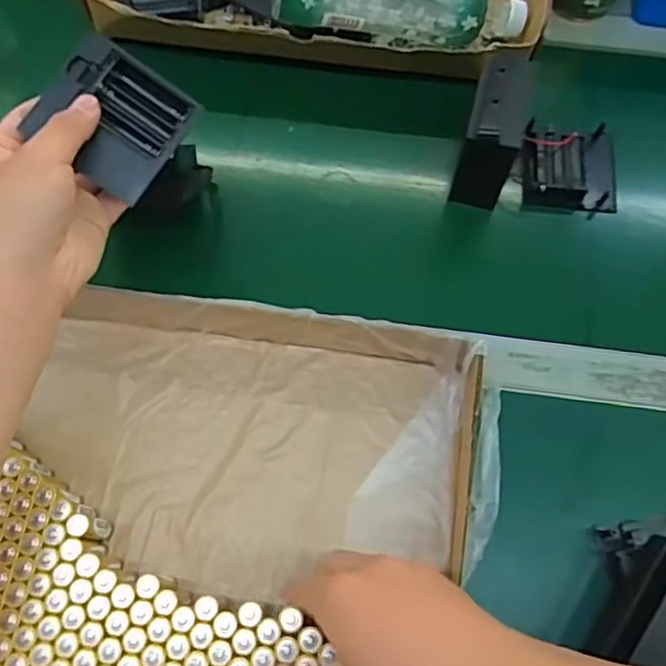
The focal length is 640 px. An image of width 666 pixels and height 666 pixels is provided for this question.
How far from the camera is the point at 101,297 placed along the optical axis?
0.439m

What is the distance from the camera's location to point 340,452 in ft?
1.457

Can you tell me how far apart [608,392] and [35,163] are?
0.406m

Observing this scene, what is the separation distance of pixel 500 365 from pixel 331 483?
14.9 cm

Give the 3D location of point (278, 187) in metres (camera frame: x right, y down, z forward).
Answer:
(-0.048, -0.129, 0.565)

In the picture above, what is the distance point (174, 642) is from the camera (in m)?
0.358

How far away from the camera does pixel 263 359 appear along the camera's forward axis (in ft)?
1.537

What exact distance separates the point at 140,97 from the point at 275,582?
323mm

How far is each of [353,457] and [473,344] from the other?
114 millimetres

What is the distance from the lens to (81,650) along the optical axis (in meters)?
0.357

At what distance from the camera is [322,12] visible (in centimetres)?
52.5

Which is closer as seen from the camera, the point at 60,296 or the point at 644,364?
the point at 60,296

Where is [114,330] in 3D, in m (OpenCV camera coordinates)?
(-0.163, -0.002, 0.476)

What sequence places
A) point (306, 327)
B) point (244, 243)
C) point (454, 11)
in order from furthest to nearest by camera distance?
1. point (244, 243)
2. point (454, 11)
3. point (306, 327)

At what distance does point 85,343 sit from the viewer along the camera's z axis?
0.472m

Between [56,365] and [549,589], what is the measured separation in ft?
1.235

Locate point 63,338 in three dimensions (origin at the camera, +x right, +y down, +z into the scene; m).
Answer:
(-0.199, 0.004, 0.472)

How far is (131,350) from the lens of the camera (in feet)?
1.546

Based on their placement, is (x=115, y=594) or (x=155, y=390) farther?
(x=155, y=390)

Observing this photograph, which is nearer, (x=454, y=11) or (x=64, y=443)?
(x=64, y=443)

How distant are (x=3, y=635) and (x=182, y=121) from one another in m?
0.322

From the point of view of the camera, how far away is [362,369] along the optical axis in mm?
466

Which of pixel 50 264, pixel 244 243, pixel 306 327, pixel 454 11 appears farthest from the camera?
pixel 244 243
